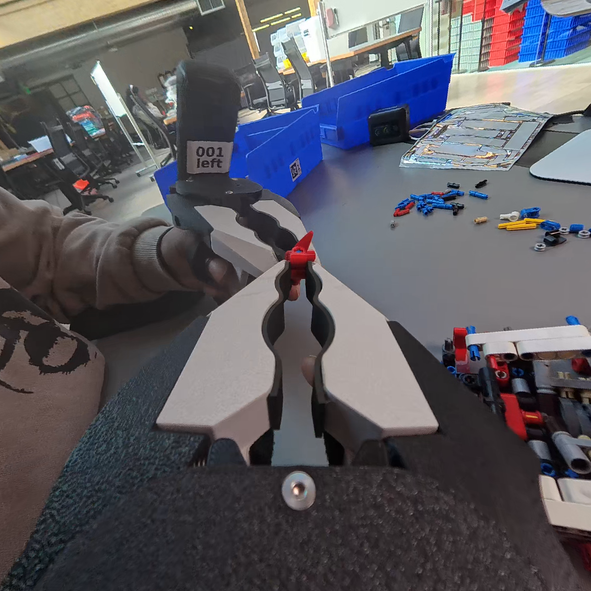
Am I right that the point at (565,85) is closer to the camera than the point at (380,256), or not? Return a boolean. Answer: false
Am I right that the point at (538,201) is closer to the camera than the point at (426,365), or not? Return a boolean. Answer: false
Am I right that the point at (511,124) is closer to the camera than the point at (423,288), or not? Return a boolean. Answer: false
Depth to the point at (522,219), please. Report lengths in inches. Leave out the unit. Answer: 11.3
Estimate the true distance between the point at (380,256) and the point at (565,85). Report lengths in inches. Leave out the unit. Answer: 151.9
